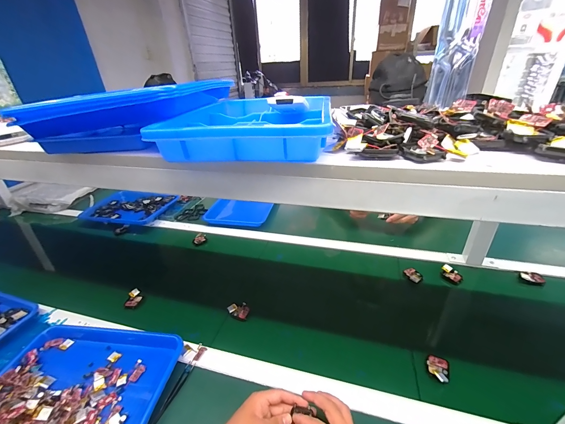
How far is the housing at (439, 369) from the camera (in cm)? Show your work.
Opposite edges: (440, 357), (440, 382)
True span ≈ 4.7 cm
Span in the image = 382 - 357 = 25 px
Focal length ≈ 260 px
Depth = focal length * true span / span in the image = 260 * 4.7 / 25 = 48.9 cm
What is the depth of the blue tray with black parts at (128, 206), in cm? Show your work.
Opposite edges: (78, 217), (178, 196)
True span ≈ 44.0 cm
Span in the image = sqrt((178 - 78)^2 + (217 - 196)^2) = 102 px
Depth = focal length * true span / span in the image = 260 * 44.0 / 102 = 112.2 cm
